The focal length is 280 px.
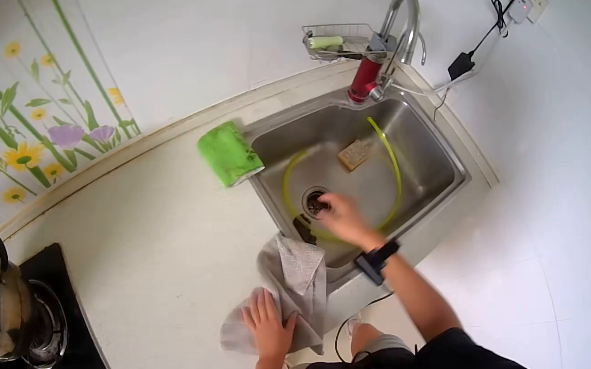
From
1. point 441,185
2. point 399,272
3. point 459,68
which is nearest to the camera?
point 399,272

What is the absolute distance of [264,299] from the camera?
1.657 feet

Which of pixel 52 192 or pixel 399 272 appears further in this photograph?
pixel 52 192

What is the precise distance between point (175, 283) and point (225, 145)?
33.4 centimetres

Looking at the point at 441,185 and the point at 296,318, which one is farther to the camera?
the point at 441,185

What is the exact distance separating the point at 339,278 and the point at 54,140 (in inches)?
26.62

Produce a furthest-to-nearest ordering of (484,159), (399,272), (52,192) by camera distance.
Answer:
(484,159)
(52,192)
(399,272)

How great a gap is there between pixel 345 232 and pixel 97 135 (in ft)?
1.796

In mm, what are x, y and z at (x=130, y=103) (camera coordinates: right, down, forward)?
(-605, -324, 890)

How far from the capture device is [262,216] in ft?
1.990

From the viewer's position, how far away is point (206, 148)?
25.00 inches

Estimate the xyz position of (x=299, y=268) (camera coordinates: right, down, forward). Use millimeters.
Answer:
(11, 170, 550)

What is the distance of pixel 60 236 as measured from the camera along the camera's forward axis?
49.0cm

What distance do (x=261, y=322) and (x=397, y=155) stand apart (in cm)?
73.2

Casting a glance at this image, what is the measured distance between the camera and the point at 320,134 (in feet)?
2.989

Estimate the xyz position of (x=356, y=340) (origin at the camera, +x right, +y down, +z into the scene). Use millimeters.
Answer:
(203, 469, 748)

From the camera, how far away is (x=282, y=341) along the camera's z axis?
17.69 inches

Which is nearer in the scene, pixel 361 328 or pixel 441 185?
pixel 361 328

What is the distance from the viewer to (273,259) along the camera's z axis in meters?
0.557

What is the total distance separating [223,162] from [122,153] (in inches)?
10.00

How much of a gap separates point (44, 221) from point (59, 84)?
0.395m

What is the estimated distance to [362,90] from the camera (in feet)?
2.353

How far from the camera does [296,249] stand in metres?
0.564
